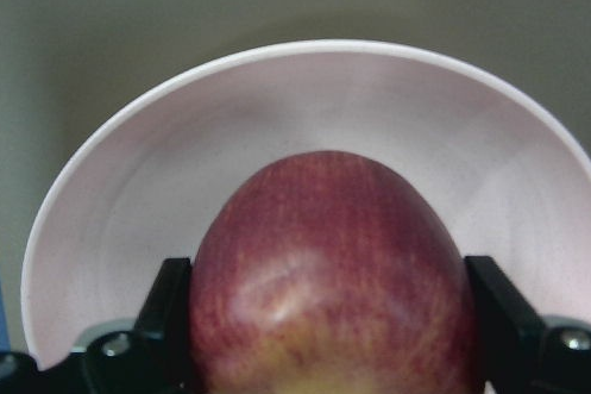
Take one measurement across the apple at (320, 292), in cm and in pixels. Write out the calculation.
Physical size ≈ 6.5 cm
Edges: (190, 292), (470, 292)
Size in the image = 470 − 190 = 280 px
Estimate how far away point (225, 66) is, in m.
0.145
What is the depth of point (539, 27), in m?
0.173
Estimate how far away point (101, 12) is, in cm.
16.7
